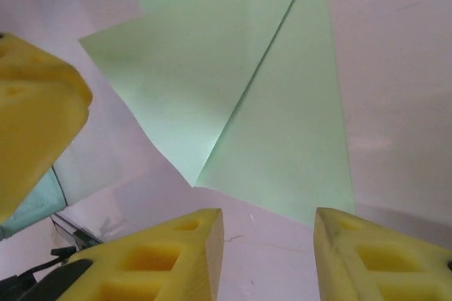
<question>how far is the green paper located at [278, 158] off the gripper centerline, left or right in centimeters? Just the number. Use signs: + is right.</question>
<answer>+0.4</answer>
<question>Is the green paper located at [278, 158] still farther away than 9 centimeters along the line the tool tip is pointing? Answer yes or no.</question>
<answer>No</answer>
